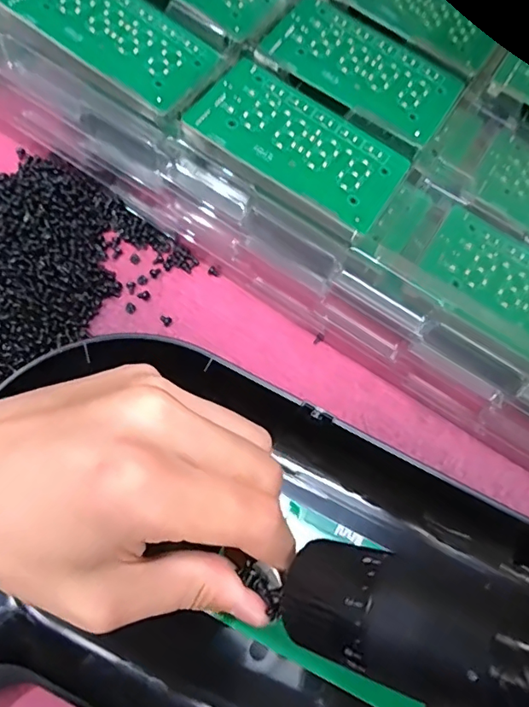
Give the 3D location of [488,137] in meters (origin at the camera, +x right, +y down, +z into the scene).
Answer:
(0.129, -0.124, 0.296)

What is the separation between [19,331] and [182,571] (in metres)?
0.15

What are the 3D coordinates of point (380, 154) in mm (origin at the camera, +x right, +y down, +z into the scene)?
(60, -104, 269)

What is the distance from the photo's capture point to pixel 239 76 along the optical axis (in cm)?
26.8

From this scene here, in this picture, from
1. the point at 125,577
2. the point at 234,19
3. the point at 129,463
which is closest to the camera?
the point at 129,463

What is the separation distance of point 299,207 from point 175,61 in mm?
107

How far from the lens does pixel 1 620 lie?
21.7 centimetres

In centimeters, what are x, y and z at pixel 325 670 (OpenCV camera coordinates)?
(2.7, 13.9, 22.8)

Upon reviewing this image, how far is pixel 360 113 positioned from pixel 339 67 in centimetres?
3.2

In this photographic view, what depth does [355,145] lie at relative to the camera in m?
0.27

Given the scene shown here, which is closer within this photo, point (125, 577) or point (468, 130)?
point (125, 577)

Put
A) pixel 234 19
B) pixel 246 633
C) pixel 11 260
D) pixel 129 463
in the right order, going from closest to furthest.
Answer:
pixel 129 463 < pixel 246 633 < pixel 11 260 < pixel 234 19

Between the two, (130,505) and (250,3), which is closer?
(130,505)

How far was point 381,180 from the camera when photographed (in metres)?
0.26

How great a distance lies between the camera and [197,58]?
27.5 centimetres

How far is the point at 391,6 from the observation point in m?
0.31

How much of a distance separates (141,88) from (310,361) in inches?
6.48

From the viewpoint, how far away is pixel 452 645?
0.12 m

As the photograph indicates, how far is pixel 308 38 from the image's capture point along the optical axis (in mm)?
286

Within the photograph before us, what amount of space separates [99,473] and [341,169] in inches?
7.60

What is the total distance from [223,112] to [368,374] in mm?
155

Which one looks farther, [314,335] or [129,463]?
[314,335]

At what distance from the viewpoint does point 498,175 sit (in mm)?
286
